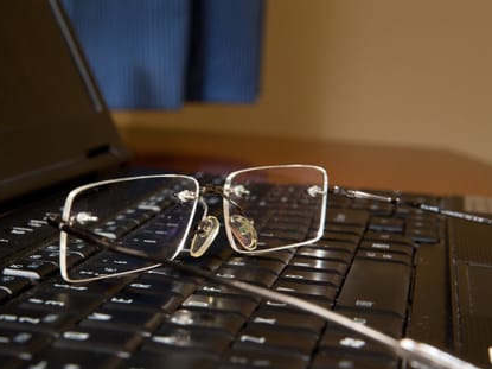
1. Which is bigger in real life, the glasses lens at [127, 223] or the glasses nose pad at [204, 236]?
The glasses lens is bigger.
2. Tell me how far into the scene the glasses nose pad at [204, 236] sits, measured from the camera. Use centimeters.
Approximately 39.7 centimetres.
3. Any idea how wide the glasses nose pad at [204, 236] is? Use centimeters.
That'd be about 0.7 centimetres.
